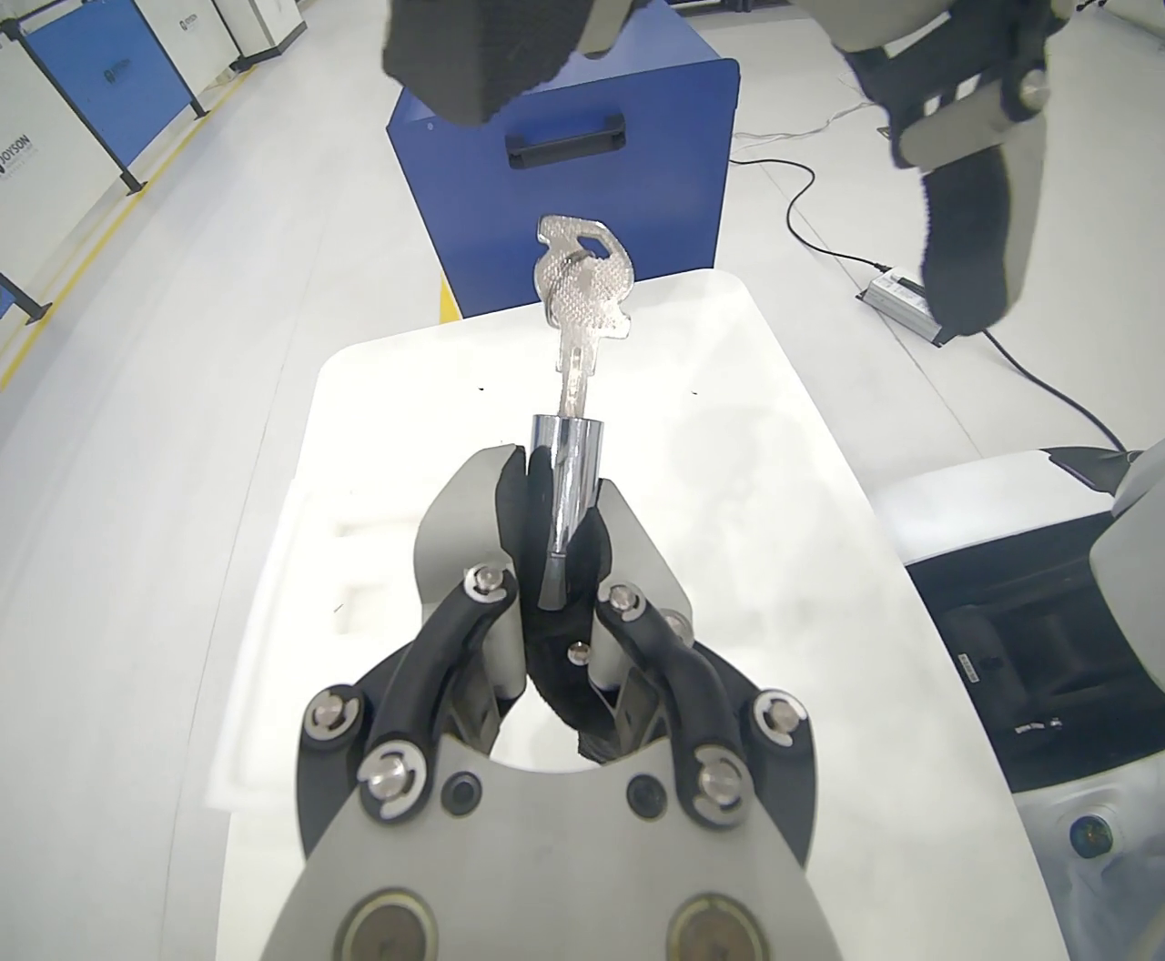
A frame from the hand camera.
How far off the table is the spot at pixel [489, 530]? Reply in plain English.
Relative to the table, the height of the spot at pixel [489, 530] is 0.30m.
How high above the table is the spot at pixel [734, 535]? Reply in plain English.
Measured up from the table, the spot at pixel [734, 535] is at 0.00m.
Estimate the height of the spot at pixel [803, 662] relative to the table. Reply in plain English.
The spot at pixel [803, 662] is 0.00m above the table.
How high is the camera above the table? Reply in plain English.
The camera is 0.39m above the table.
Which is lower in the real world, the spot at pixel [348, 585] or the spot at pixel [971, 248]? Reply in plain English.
The one that's lower is the spot at pixel [348, 585].
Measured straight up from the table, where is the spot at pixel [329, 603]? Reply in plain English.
Measured up from the table, the spot at pixel [329, 603] is at 0.03m.
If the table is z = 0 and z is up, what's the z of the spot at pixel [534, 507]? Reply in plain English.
Measured up from the table, the spot at pixel [534, 507] is at 0.29m.
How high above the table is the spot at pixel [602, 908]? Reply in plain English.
Measured up from the table, the spot at pixel [602, 908] is at 0.32m.
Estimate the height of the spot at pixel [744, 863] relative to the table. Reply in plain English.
Measured up from the table, the spot at pixel [744, 863] is at 0.32m.
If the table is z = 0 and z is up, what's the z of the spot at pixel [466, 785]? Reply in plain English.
The spot at pixel [466, 785] is 0.32m above the table.
